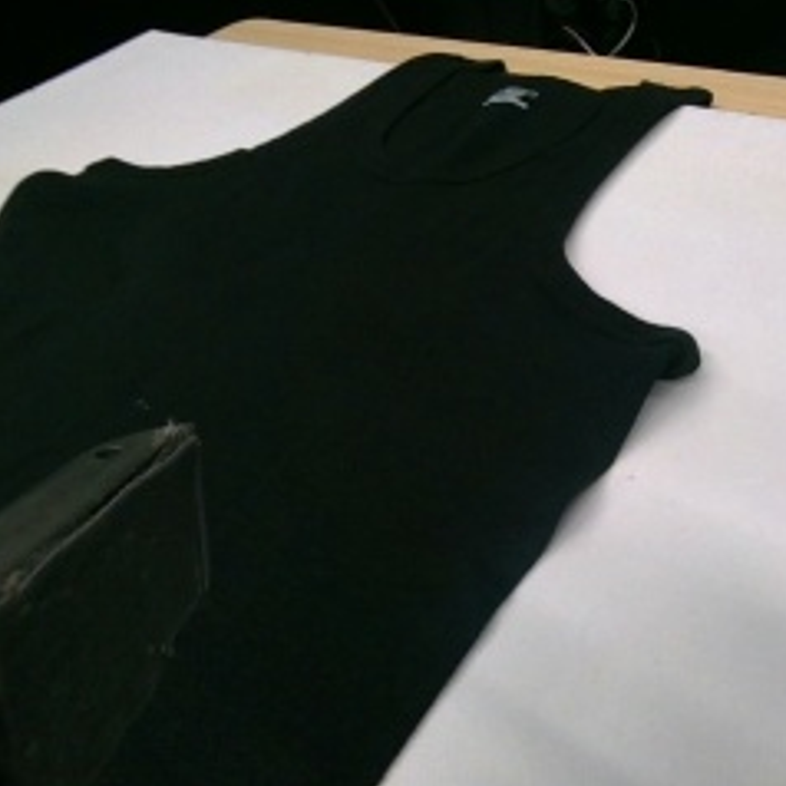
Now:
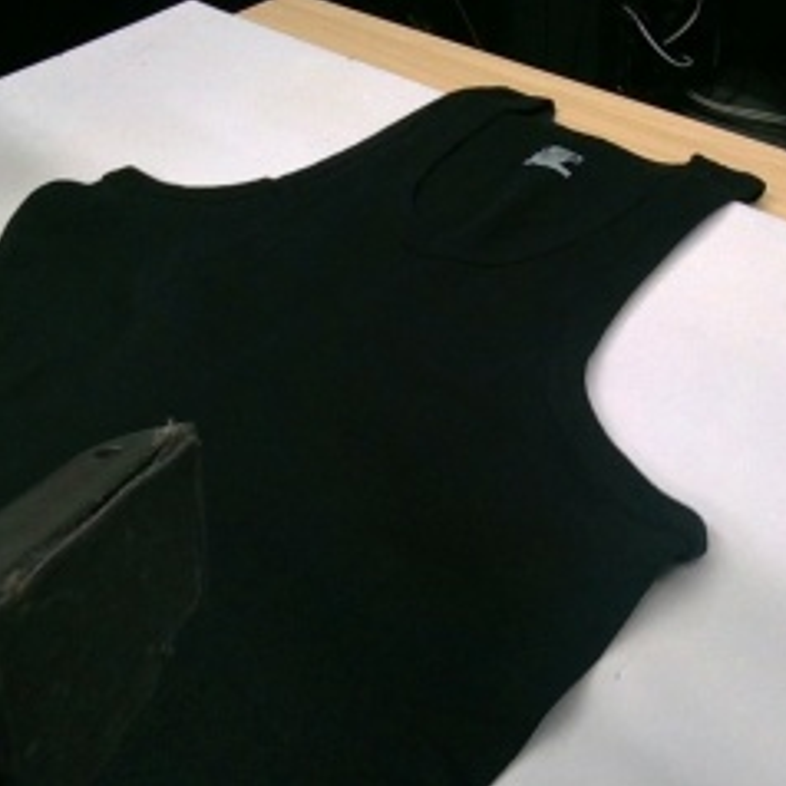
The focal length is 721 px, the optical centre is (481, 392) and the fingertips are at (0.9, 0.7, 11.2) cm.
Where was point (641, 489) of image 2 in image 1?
[629, 323]
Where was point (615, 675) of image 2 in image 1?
[629, 477]
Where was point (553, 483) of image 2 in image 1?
[545, 332]
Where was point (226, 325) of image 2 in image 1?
[216, 263]
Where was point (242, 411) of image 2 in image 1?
[240, 326]
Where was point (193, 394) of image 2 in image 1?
[191, 320]
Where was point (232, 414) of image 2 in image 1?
[231, 329]
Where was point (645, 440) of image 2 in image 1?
[628, 288]
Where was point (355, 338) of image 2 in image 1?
[341, 255]
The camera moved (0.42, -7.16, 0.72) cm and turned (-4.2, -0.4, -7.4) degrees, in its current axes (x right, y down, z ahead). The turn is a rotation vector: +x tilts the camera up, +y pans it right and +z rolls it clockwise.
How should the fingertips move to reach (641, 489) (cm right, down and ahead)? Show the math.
In image 1: (629, 323)
Lens distortion: small
Without the rotation = (629, 323) rotated by (4.2, 0.4, 7.4) degrees = (647, 289)
Parallax in y = 289 − 489 = -200 px
Pixels from centre = 289 − 392 = -103 px
Depth = (focal length × move down − pixels from centre × move ahead) / parallax = (721 × (-7.16) − (-103) × 0.72) / (-200) = (-5162.36 − (-74.16)) / (-200) = -5088.2 / (-200) = 25.4 cm
Right of the camera = (x − centre x) × depth / focal length = (641 − 481) × 25.4 / 721 = 5.6 cm
Down from the camera = (y − centre y) × depth / focal length = (489 − 392) × 25.4 / 721 = 3.4 cm
Offset = (right, down, depth) − fingertips = (5.6, 3.4, 25.4) − (0.9, 0.7, 11.2) = (4.7, 2.7, 14.2) cm
Between the fingers? no
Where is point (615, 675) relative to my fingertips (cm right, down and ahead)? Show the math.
In image 1: (629, 477)
Lens distortion: small
Without the rotation = (629, 477) rotated by (4.2, 0.4, 7.4) degrees = (624, 443)
Parallax in y = 443 − 675 = -232 px
Pixels from centre = 443 − 392 = 51 px
Depth = (focal length × move down − pixels from centre × move ahead) / parallax = (721 × (-7.16) − 51 × 0.72) / (-232) = (-5162.36 − 36.72) / (-232) = -5199.08 / (-232) = 22.4 cm
Right of the camera = (x − centre x) × depth / focal length = (615 − 481) × 22.4 / 721 = 4.2 cm
Down from the camera = (y − centre y) × depth / focal length = (675 − 392) × 22.4 / 721 = 8.8 cm
Offset = (right, down, depth) − fingertips = (4.2, 8.8, 22.4) − (0.9, 0.7, 11.2) = (3.3, 8.1, 11.2) cm
Between the fingers? no
